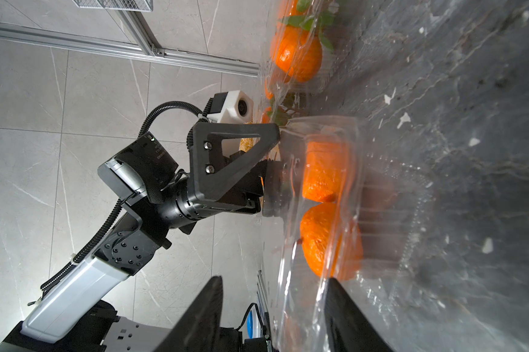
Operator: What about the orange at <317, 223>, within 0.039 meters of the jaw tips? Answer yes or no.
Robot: No.
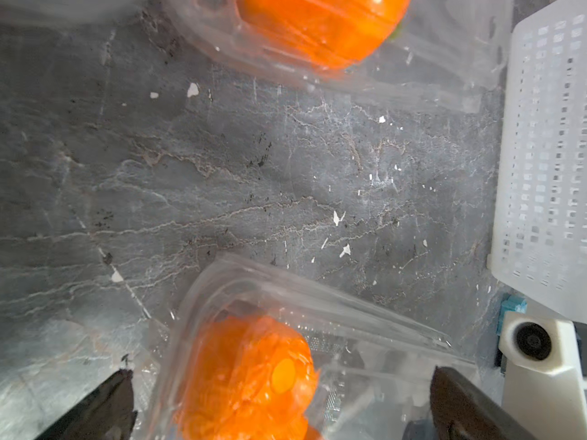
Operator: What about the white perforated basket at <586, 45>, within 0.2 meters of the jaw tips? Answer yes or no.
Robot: No.
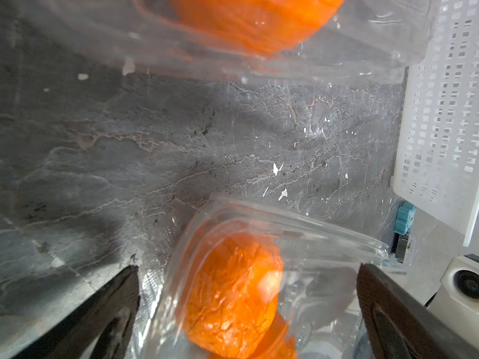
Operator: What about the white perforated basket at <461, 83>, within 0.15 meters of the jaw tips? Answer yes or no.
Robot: No.
